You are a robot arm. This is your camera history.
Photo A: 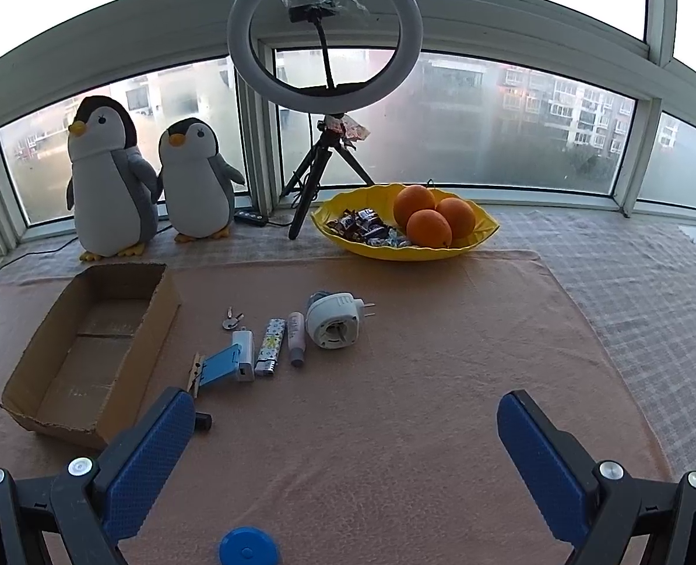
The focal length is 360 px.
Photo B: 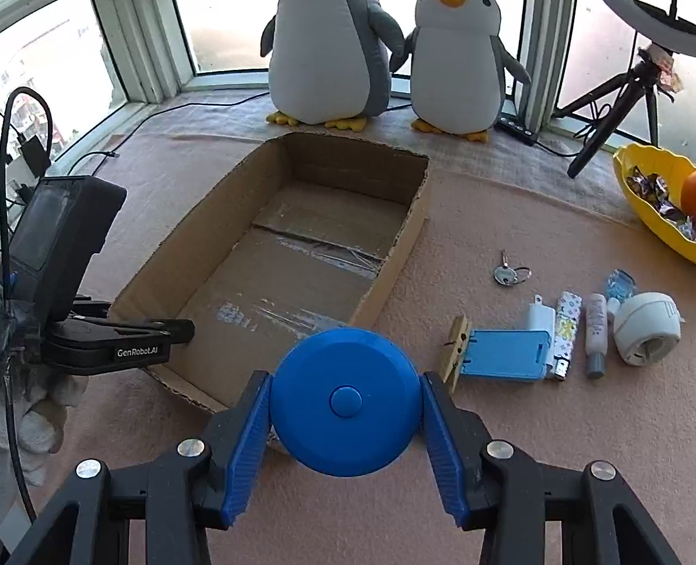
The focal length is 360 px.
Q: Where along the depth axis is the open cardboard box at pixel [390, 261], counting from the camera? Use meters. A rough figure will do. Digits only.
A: 0.25
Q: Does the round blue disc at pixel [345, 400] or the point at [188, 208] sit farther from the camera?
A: point at [188, 208]
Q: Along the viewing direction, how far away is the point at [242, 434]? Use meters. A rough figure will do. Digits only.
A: 0.08
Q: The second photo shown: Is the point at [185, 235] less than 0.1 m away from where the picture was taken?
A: no
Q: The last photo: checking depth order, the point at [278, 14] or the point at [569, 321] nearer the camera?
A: point at [569, 321]
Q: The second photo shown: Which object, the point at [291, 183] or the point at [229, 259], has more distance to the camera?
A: point at [291, 183]
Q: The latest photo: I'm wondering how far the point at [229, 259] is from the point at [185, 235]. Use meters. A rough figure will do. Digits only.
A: 0.05
